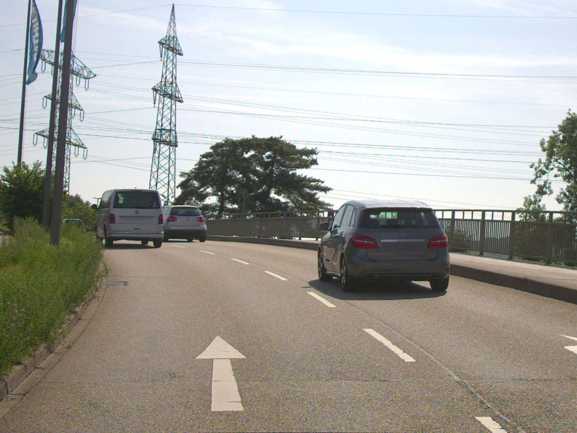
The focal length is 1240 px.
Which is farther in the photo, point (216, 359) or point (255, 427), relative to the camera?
point (216, 359)

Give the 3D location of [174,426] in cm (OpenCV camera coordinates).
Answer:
(-78, 143, 845)

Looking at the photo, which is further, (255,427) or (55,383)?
(55,383)

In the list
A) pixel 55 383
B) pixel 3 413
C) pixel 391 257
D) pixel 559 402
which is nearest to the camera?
pixel 3 413

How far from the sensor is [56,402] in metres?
9.42

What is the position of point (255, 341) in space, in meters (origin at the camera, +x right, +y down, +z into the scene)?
(-0.36, 1.35, 13.45)

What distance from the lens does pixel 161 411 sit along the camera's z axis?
8968 millimetres

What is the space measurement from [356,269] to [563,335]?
6.46 metres

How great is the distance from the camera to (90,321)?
15.5 m

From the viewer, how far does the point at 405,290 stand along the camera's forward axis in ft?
68.3

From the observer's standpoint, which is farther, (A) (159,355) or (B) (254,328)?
(B) (254,328)

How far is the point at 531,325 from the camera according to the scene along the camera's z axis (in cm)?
1526

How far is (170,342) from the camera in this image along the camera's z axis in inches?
518

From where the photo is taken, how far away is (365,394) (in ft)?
31.8

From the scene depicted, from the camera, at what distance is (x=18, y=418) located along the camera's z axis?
868 cm

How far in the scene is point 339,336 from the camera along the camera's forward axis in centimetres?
1397

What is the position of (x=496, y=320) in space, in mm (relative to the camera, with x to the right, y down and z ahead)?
(2653, 1323, 15788)

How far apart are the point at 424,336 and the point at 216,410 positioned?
5.27 m

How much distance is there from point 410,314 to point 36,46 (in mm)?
44862

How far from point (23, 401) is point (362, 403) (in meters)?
2.60

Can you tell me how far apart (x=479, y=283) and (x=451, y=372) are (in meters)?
11.6

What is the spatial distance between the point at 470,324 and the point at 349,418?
6814 millimetres

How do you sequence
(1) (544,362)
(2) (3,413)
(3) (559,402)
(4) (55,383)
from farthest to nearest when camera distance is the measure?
(1) (544,362) → (4) (55,383) → (3) (559,402) → (2) (3,413)
